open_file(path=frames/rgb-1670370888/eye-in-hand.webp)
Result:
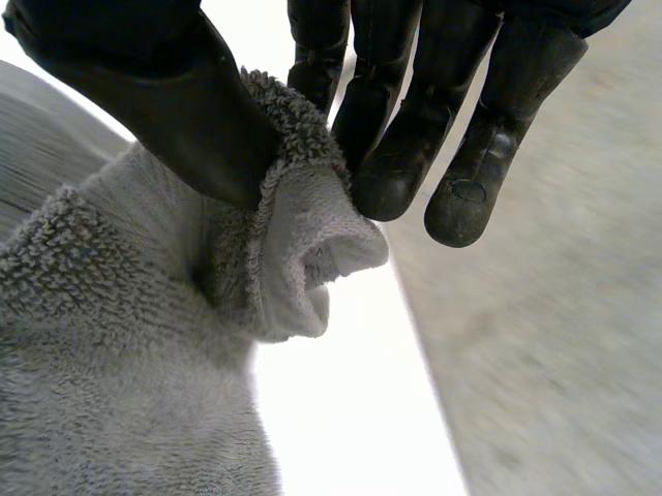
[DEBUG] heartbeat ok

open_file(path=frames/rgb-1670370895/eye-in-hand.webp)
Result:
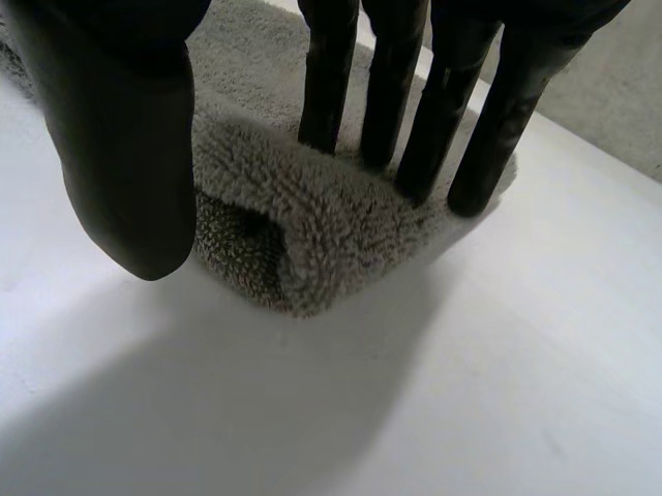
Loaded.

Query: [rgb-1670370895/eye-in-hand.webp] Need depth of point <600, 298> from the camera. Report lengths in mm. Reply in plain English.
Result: Point <600, 298> sits about 222 mm away.
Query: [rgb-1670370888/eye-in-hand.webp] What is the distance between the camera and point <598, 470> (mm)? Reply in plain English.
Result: 505 mm.
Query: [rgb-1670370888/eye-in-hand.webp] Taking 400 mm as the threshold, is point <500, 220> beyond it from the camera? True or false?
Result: True.
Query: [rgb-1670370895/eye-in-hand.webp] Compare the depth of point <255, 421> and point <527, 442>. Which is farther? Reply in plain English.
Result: Point <527, 442>.
